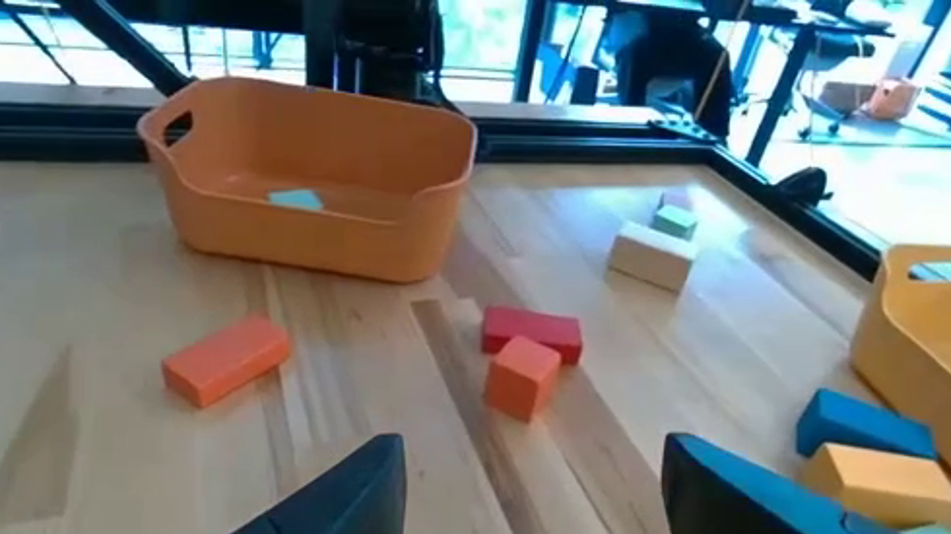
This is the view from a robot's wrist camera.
True or false: from the camera, it is false that the blue block seen at (x=843, y=420) is left of the orange block seen at (x=233, y=356)? true
Is the blue block seen at (x=843, y=420) closest to the right or left edge of the photo? right
If the teal block seen at (x=674, y=222) were pushed to the right in the image, would it end up nearer the photo's centre? no
Rotate this picture by 180°. Which side is the teal block seen at (x=674, y=222) on relative to the orange block seen at (x=233, y=356), right or left? left
Cropping slivers off the image's lower edge, which object is lost sooner, the blue block seen at (x=843, y=420) or the teal block seen at (x=674, y=222)? the blue block
If depth keying removed only the more distant of the orange block seen at (x=233, y=356) and the teal block seen at (x=674, y=222), would the teal block seen at (x=674, y=222) stay in the picture? no
